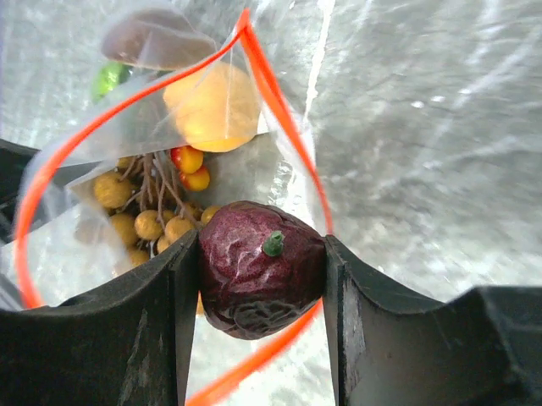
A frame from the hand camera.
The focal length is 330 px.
Can you see whether point (262,88) or the wrinkled dark-red plastic fruit at pixel (254,288) is farther from the camera? -> Point (262,88) is deeper.
How far does the brown cap at pixel (157,37) lie from the point of view of this shot, in centimetres? Roughly is fine. -> The depth is 21 cm.
how much behind point (217,20) is point (62,85)
Measure in centimetres. Roughly is fine. -> Just about 13 cm.
